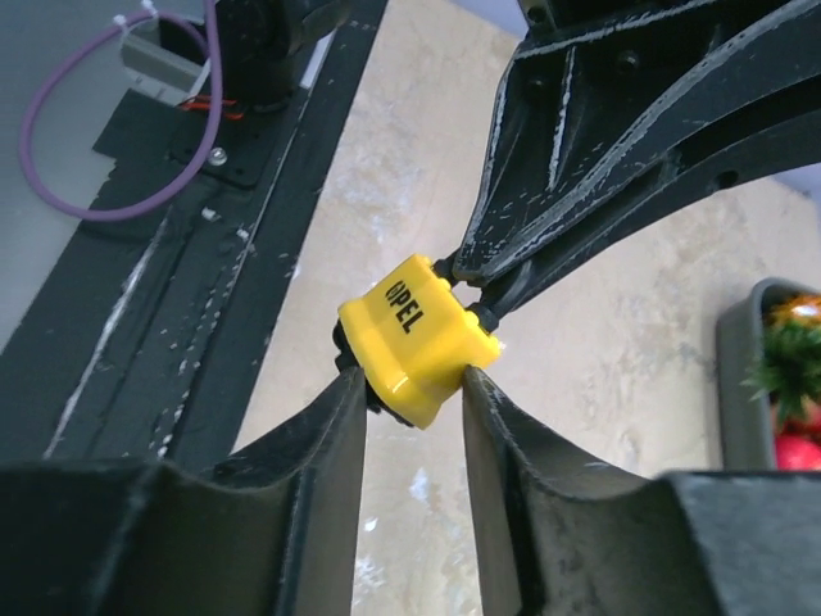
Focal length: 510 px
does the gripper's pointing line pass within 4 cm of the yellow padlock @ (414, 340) Yep
